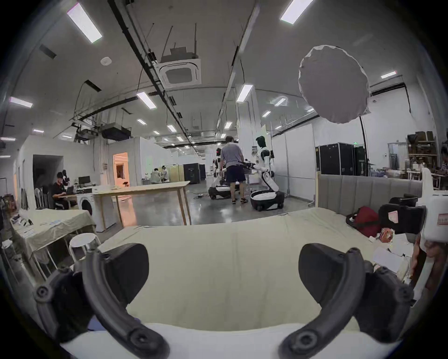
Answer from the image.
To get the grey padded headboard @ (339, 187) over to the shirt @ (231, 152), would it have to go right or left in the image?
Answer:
left
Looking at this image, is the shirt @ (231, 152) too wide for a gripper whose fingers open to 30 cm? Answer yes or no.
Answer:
Yes.
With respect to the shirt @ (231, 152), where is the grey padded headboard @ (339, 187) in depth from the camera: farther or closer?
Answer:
closer
